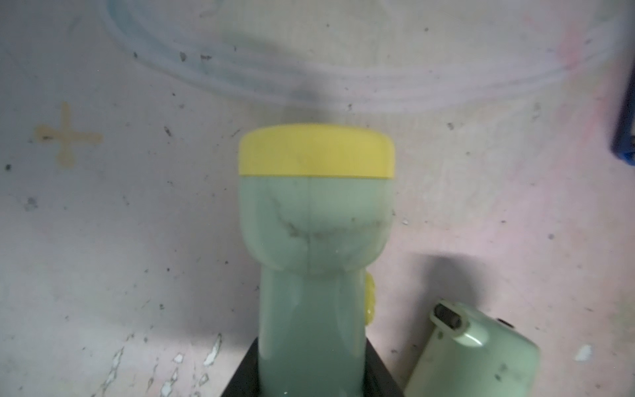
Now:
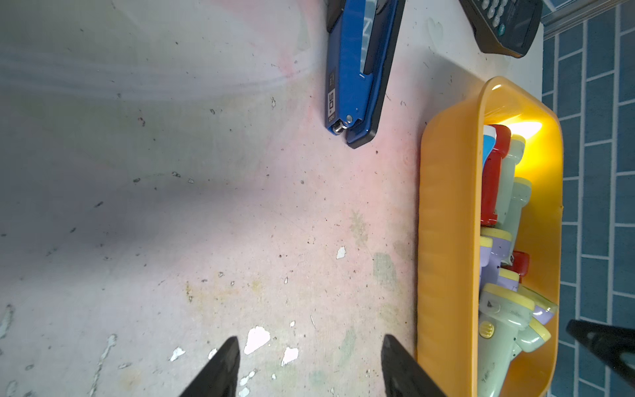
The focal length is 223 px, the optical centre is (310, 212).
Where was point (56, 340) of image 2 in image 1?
hidden
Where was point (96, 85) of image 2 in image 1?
[331, 95]
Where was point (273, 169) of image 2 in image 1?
[512, 213]
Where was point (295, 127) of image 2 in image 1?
[561, 150]
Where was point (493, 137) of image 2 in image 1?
out of view
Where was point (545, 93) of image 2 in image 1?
out of view
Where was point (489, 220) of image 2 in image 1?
out of view
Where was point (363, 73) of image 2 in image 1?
out of view
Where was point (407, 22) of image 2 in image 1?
out of view
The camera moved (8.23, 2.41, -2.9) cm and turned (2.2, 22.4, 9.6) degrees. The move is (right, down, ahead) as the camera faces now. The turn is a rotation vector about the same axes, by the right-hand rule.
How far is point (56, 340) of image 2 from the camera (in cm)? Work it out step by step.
In image 1: hidden, so can't triangulate
Depth: about 11.9 cm
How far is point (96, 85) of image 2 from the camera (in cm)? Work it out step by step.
In image 1: (331, 95)
Lens distortion: small, but non-square pixels can throw off triangulation
Depth: about 12.5 cm
